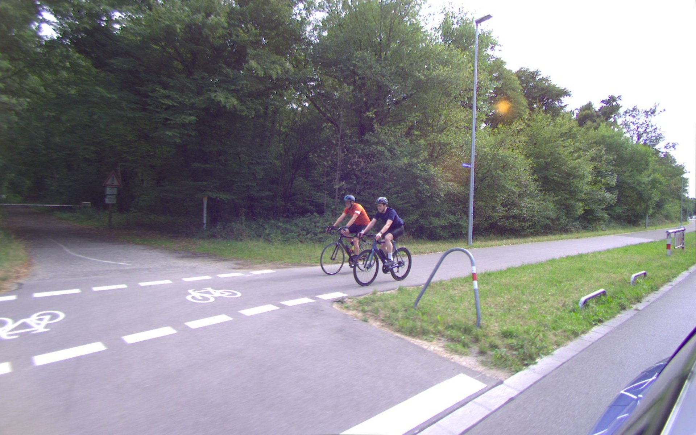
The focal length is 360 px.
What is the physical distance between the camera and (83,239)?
41.9 feet

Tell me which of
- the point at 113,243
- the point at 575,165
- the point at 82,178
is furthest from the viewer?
the point at 82,178

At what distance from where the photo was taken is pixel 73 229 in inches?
653

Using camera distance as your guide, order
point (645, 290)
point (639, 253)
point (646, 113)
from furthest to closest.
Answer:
point (646, 113) > point (639, 253) > point (645, 290)

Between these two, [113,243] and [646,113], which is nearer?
[113,243]

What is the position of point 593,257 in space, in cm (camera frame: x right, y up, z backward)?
(833, -142, -1198)

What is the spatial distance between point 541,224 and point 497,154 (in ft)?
18.0

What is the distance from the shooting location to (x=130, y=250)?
10335 mm

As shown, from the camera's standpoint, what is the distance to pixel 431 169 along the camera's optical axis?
546 inches

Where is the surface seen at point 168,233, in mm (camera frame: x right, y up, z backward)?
(-7682, -855, -15842)

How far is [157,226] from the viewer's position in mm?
15948

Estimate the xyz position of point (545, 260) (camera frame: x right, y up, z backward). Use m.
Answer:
(5.99, -1.33, -10.68)

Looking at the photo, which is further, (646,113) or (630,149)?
(646,113)

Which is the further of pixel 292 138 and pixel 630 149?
pixel 630 149

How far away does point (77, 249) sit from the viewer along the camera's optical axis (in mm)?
10140

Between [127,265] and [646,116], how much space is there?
63.8 metres

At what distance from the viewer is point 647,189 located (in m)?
34.6

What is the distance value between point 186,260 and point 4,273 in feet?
11.4

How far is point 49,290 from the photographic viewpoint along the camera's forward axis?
562 centimetres

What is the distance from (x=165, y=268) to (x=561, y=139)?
79.5 feet

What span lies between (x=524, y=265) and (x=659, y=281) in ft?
8.90

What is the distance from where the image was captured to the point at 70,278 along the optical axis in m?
6.46

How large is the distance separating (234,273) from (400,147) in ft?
31.9
